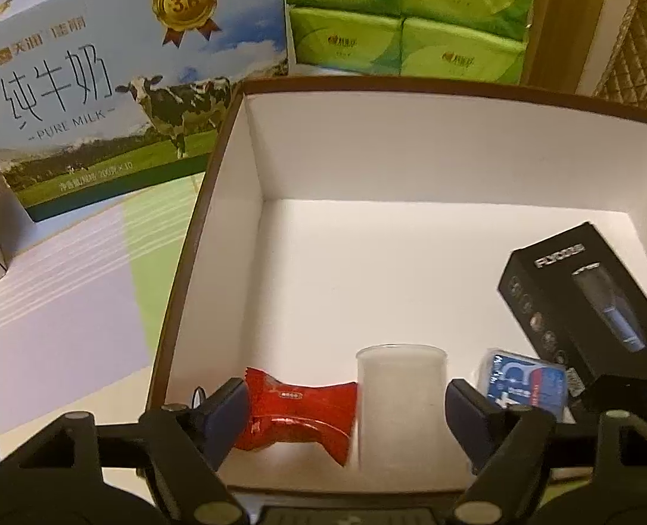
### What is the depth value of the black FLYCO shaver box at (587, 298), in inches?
9.7 inches

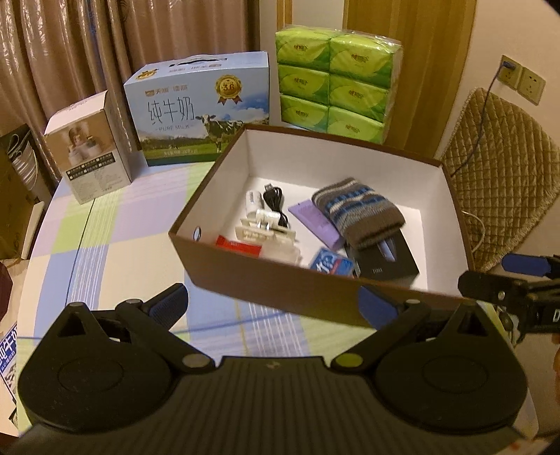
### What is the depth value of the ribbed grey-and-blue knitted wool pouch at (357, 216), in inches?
13.1 inches

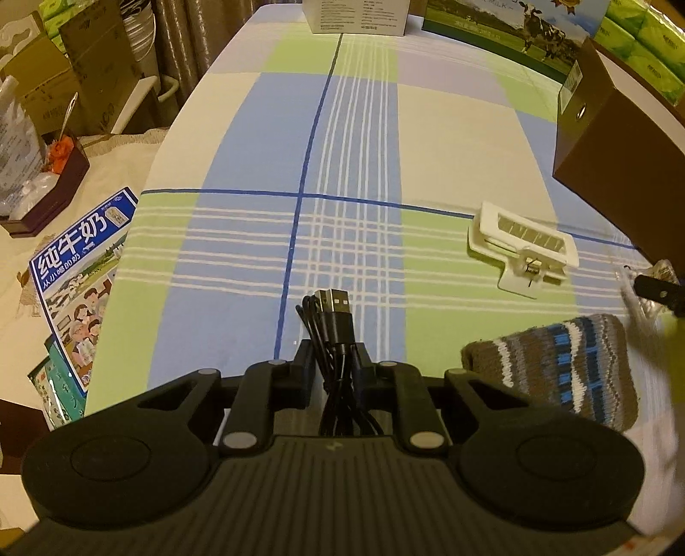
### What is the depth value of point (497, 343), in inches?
6.3 inches

